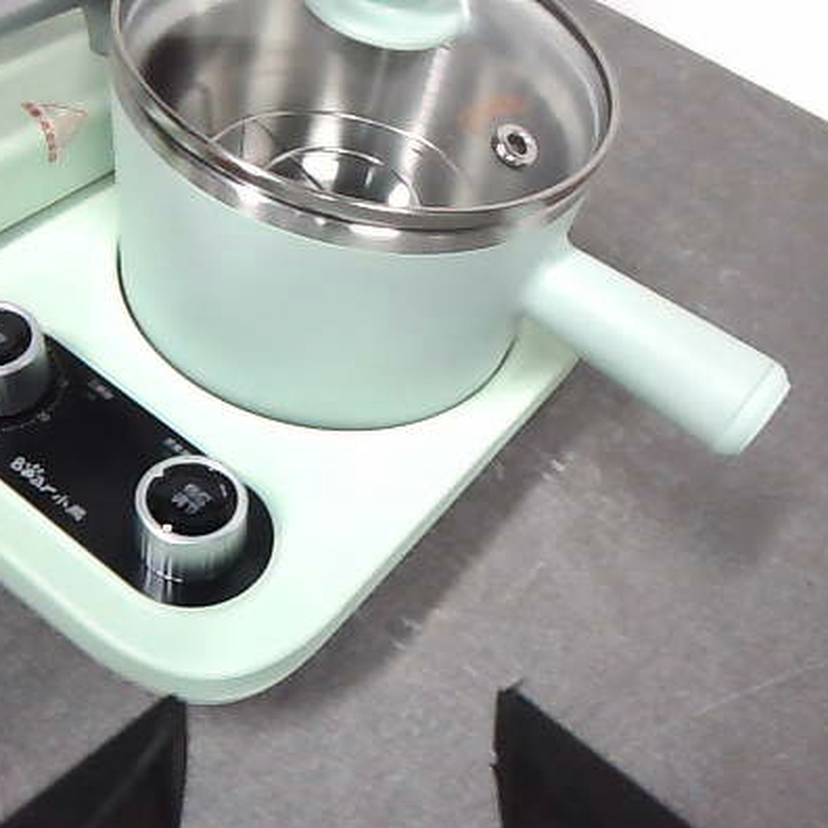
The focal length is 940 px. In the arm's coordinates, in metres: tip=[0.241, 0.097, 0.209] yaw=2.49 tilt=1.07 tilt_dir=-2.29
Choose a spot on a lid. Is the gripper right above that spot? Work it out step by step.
Lid: pixel (352, 141)
Spot straight below the gripper: below the image
Error right in the image ≈ 0.014 m
Error up in the image ≈ 0.276 m
Image right, in the arm's axes = (cos(yaw), sin(yaw)) = (cos(2.49), sin(2.49)) = (-0.795, 0.606)
Image up, in the arm's axes = (-sin(yaw), cos(yaw)) = (-0.606, -0.795)
Move = error right × image right + error up × image up = 0.014 × (-0.795, 0.606) + 0.276 × (-0.606, -0.795) = (-0.178, -0.211) m
Target = tip + move = (0.241, 0.097) + (-0.178, -0.211) = (0.063, -0.114) m
Distance to move = √((-0.178)² + (-0.211)²) = 0.276 m
Lined up (within 0.02 m)? 0.276 ≥ 0.02, so no
